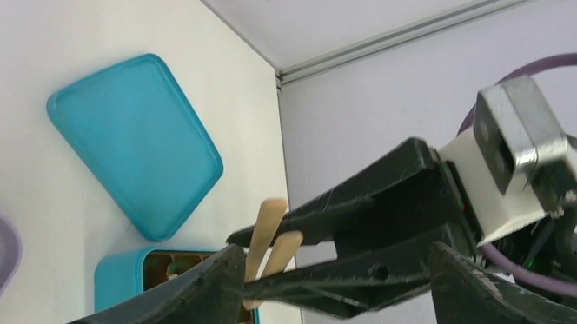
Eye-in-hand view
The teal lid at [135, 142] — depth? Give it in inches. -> 16.9in.
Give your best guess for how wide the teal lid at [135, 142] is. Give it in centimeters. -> 18.9cm.
